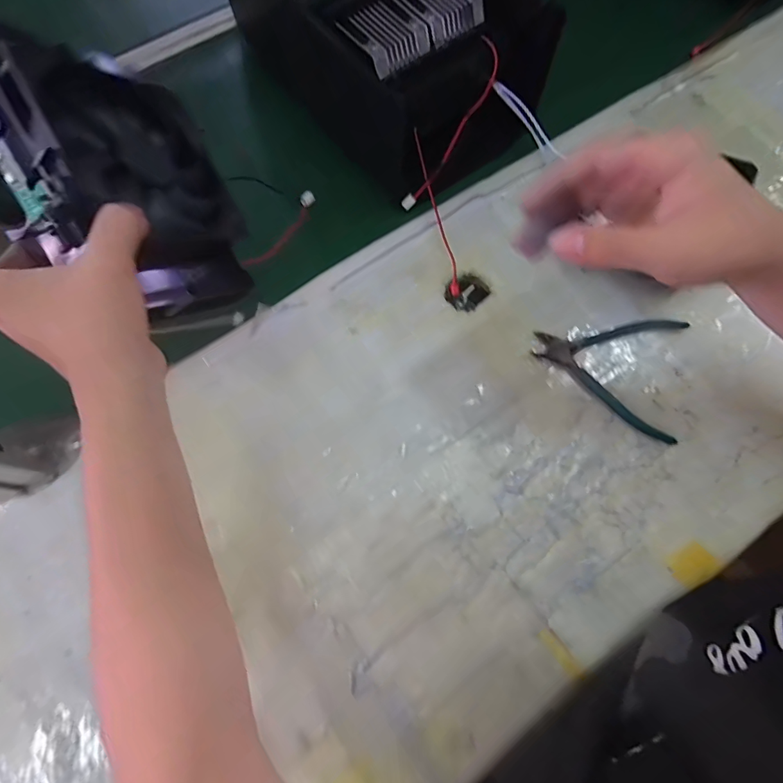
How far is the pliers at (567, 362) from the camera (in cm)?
40.9
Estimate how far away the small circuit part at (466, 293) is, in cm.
43.8
